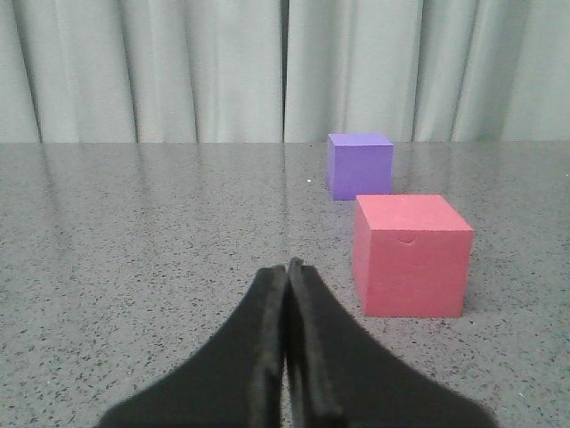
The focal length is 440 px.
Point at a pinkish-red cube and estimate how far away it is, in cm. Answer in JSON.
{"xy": [412, 240], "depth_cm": 25.5}
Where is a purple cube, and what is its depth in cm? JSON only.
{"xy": [359, 156], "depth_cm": 44.9}
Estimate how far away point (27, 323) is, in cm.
27.1
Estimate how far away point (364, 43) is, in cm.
67.3
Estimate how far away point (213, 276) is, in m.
0.320
